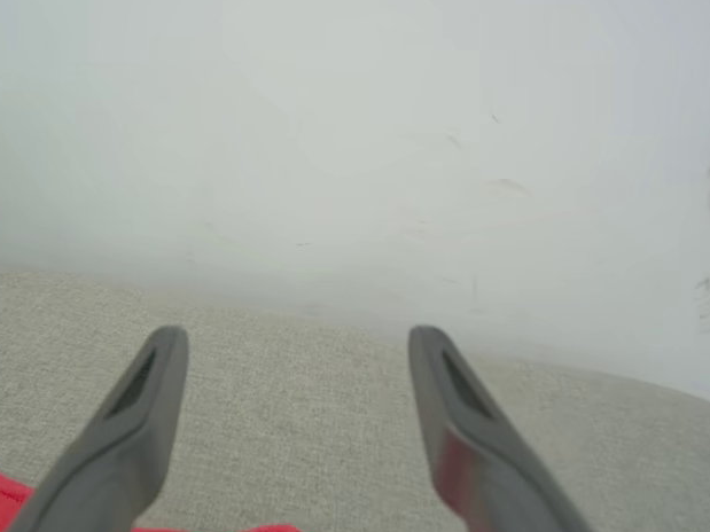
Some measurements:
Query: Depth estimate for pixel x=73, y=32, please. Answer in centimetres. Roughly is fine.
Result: 45 centimetres
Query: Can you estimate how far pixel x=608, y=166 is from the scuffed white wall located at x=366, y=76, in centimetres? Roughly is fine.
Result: 21 centimetres
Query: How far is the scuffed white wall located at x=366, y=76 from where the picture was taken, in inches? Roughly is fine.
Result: 18 inches
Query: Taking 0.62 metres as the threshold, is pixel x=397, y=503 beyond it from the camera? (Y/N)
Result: N
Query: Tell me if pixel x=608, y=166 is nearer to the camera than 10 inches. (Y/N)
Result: N
